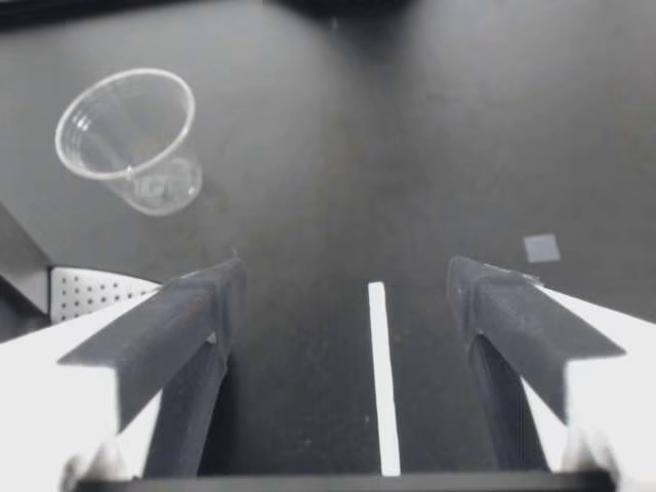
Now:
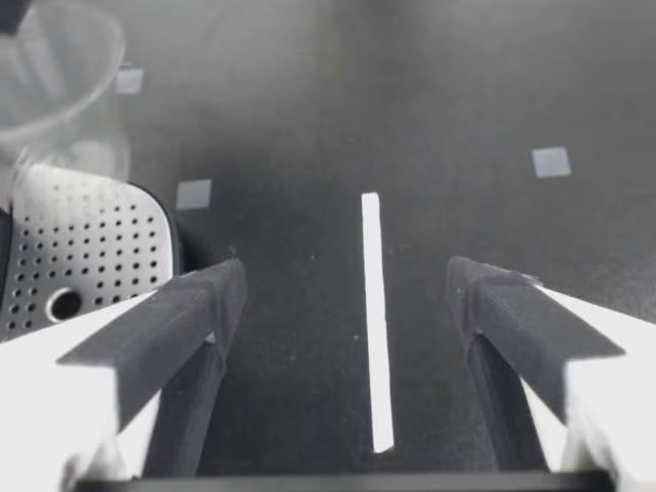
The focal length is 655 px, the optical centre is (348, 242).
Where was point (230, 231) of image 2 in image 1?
[247, 322]
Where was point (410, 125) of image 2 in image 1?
[410, 218]
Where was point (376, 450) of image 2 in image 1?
out of view
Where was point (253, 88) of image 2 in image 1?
[266, 189]
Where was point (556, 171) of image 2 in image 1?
[546, 257]
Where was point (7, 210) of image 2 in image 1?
[44, 310]
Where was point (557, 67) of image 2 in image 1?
[542, 160]
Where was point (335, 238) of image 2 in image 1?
[345, 326]
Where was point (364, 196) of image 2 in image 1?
[370, 285]
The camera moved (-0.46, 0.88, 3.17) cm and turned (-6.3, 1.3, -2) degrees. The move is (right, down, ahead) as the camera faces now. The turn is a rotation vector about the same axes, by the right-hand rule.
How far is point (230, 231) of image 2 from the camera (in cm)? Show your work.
In image 1: (247, 322)
Lens distortion: small
Corrected for the turn = (247, 322) rotated by (6.3, -1.3, 2) degrees = (231, 246)
Parallax in y = 246 − 231 = 15 px
Pixels from centre = 246 − 242 = 4 px
Depth = (focal length × move down − pixels from centre × move ahead) / parallax = (655 × 0.88 − 4 × 3.17) / 15 = (576.4 − 12.68) / 15 = 563.72 / 15 = 37.6 cm
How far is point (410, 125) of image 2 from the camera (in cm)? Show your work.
In image 1: (410, 218)
Lens distortion: small
Corrected for the turn = (410, 218) rotated by (6.3, -1.3, 2) degrees = (398, 147)
Parallax in y = 147 − 125 = 22 px
Pixels from centre = 147 − 242 = -95 px
Depth = (focal length × move down − pixels from centre × move ahead) / parallax = (655 × 0.88 − (-95) × 3.17) / 22 = (576.4 − (-301.15)) / 22 = 877.55 / 22 = 39.9 cm
